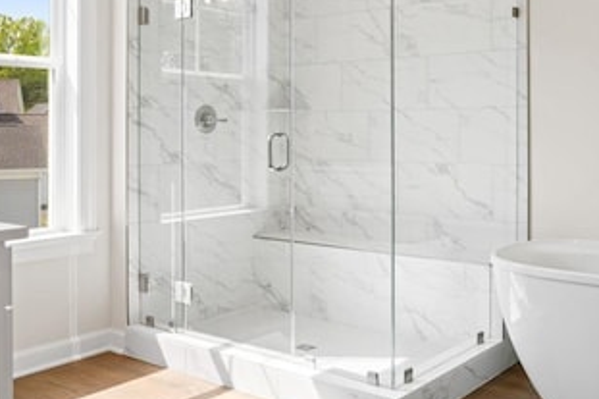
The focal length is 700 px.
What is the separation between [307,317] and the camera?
3.37 meters

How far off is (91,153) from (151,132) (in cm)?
31

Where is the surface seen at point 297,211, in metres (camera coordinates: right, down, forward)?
(0.00, 0.05, 3.33)

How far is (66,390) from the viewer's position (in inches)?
127

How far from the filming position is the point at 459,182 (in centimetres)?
339

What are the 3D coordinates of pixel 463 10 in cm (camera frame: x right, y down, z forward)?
(79, -90, 322)

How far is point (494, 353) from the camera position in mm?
3218

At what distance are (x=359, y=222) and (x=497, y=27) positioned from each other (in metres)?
1.17

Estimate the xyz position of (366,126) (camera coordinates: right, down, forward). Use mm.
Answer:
(315, -341, 3199)

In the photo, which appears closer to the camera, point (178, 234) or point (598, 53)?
point (598, 53)

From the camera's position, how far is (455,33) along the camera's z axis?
127 inches

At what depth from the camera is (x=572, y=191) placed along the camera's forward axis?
3214 mm

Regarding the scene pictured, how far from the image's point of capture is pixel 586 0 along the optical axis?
309 cm

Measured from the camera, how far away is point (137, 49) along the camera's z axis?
360 centimetres

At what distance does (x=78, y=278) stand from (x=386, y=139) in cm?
171

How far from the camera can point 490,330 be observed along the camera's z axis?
3307 millimetres

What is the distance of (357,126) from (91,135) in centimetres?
136

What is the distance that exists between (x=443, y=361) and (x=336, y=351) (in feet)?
1.54

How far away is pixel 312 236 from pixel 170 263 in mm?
787
